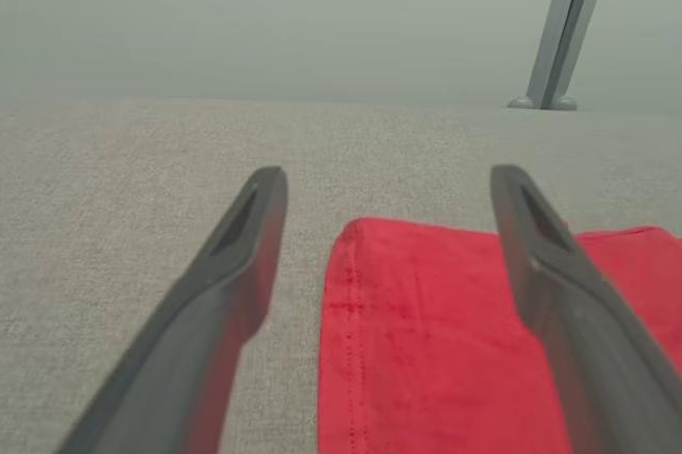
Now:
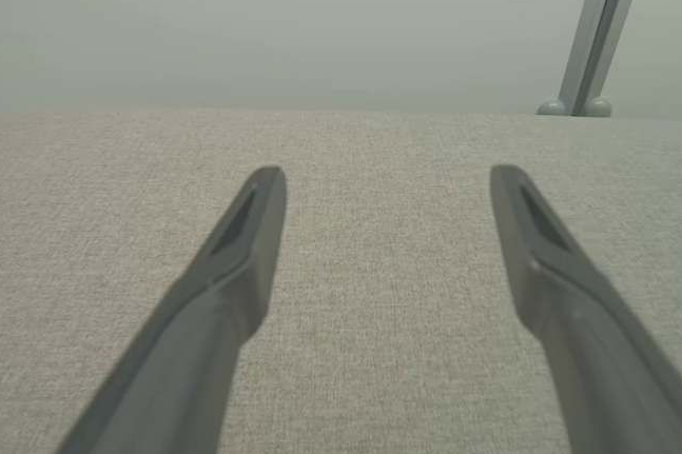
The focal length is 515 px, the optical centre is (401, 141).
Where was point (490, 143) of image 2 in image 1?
[456, 132]
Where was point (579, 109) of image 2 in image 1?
[547, 103]
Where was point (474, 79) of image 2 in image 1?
[447, 75]
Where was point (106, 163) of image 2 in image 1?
[96, 146]
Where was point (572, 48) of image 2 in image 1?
[540, 47]
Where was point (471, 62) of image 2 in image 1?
[444, 59]
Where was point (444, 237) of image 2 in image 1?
[408, 211]
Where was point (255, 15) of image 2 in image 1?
[236, 10]
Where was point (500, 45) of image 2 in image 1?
[471, 43]
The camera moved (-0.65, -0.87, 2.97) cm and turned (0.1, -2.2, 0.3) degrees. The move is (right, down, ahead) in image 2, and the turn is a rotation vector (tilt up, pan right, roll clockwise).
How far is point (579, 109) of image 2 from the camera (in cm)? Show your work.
Same point in image 1: (547, 103)
Lens distortion: small
With the camera's turn undone = (547, 103) rotated by (-0.1, 2.2, -0.3) degrees = (568, 103)
Parallax in x = 568 - 579 = -11 px
Pixels from centre = 568 - 401 = 167 px
Depth = (focal length · move right - pixels from centre · move ahead) / parallax = (515 · (-0.65) - 167 · 2.97) / (-11) = (-334.75 - 495.99) / (-11) = -830.74 / (-11) = 75.5 cm
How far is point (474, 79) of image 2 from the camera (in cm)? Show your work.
Same point in image 1: (447, 75)
Lens distortion: small
With the camera's turn undone = (447, 75) rotated by (-0.1, 2.2, -0.3) degrees = (467, 75)
Parallax in x = 467 - 474 = -7 px, too small to triangulate
Depth ≈ 71.3 cm
